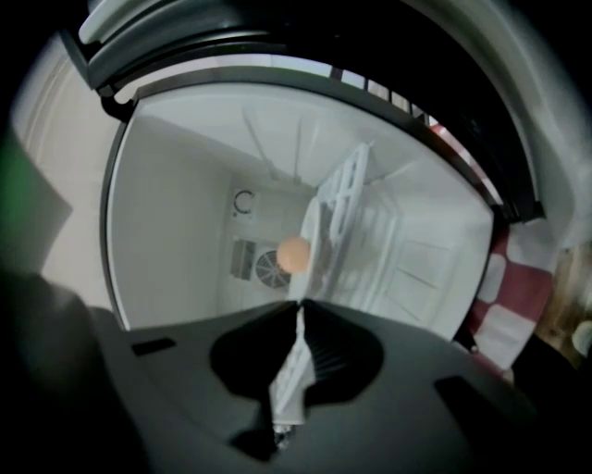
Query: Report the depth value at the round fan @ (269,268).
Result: Looks like 26.9 centimeters.
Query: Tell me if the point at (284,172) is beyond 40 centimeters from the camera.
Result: No
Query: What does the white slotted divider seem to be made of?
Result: It seems to be made of plastic.
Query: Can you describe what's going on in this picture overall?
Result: A dark gripper reaches into an open, white-walled container, seen through a wide fisheye view. Inside are a white slotted divider, a small round peach-coloured object and a round fan grille. Red and white checked material is visible outside on the right.
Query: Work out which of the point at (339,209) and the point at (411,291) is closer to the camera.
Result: the point at (339,209)
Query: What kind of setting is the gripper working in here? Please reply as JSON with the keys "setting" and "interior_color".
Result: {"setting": "inside an open box-like container with a lid", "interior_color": "white"}
